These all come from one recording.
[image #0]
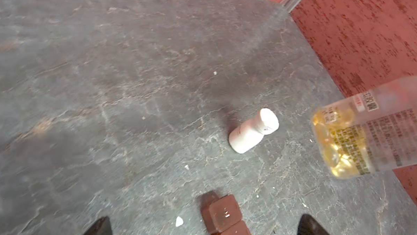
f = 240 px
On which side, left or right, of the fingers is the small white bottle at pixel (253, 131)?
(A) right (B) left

A

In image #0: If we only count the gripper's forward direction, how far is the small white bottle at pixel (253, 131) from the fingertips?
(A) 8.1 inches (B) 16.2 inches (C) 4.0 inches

A

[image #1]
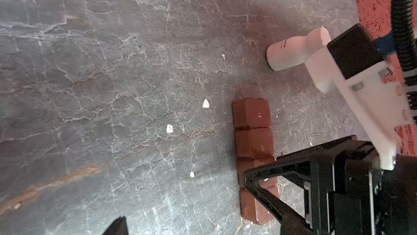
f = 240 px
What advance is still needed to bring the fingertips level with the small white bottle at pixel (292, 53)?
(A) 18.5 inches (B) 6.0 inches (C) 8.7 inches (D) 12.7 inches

C

